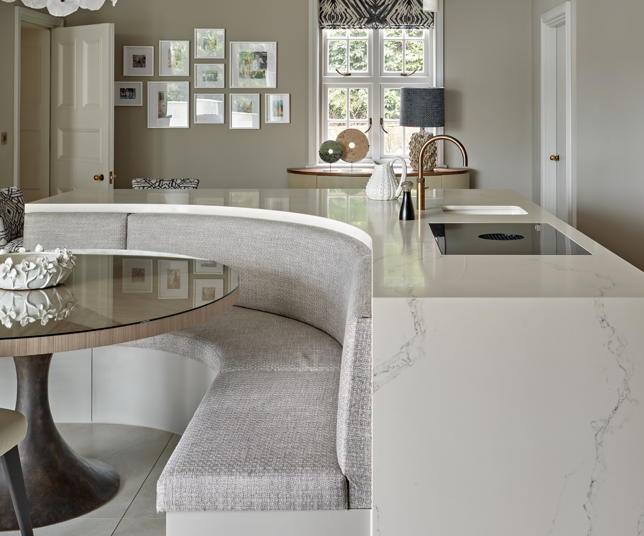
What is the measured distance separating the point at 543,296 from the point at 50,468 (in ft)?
5.52

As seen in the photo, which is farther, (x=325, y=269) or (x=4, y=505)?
(x=325, y=269)

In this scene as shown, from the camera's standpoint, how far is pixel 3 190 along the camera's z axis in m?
4.53

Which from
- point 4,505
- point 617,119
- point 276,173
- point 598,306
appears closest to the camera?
point 598,306

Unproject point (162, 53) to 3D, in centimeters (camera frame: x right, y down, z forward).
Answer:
(-134, -180, 654)

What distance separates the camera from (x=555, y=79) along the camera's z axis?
6150mm

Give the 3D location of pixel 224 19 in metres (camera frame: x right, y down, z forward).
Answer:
(-0.81, -2.08, 6.52)

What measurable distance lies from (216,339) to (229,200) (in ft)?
2.92

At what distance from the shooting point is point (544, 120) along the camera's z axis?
6291 mm

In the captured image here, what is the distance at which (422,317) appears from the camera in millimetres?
1625

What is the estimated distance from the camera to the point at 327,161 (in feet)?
20.9

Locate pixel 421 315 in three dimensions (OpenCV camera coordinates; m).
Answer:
(0.20, 0.10, 1.62)

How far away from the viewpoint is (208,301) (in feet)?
7.22

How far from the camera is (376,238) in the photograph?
7.74 ft

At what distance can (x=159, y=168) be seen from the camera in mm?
6698

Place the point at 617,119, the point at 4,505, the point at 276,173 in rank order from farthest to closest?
the point at 276,173
the point at 617,119
the point at 4,505

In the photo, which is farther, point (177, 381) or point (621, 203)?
point (621, 203)

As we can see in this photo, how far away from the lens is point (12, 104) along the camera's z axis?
588cm

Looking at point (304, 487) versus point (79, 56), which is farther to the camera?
point (79, 56)

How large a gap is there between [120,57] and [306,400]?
16.8 feet

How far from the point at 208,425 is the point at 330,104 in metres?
5.10

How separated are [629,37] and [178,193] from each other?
3.36 metres

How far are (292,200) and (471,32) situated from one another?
378cm
